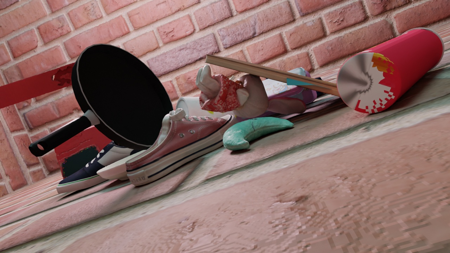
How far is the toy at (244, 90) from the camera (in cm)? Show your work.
Edges: (196, 84), (306, 108)
Physical size ≈ 20.1 cm
Size in pixels = √((306 − 196)² + (108 − 84)²) = 113 px
Focal length ≈ 320 px
Depth = focal length × physical size ÷ size in pixels = 320 × 20.1 ÷ 113 = 56.9 cm
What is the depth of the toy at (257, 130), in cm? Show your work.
Edges: (226, 148), (287, 119)
Physical size ≈ 9.9 cm
Size in pixels = √((287 − 226)² + (148 − 119)²) = 68 px
Depth = focal length × physical size ÷ size in pixels = 320 × 9.9 ÷ 68 = 46.6 cm
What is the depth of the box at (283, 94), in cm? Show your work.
Edges: (256, 117), (317, 95)
Physical size ≈ 14.3 cm
Size in pixels = √((317 − 256)² + (117 − 95)²) = 65 px
Depth = focal length × physical size ÷ size in pixels = 320 × 14.3 ÷ 65 = 70.4 cm
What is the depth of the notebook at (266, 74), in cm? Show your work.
Edges: (205, 58), (338, 90)
Physical size ≈ 23.4 cm
Size in pixels = √((338 − 205)² + (90 − 58)²) = 137 px
Depth = focal length × physical size ÷ size in pixels = 320 × 23.4 ÷ 137 = 54.7 cm
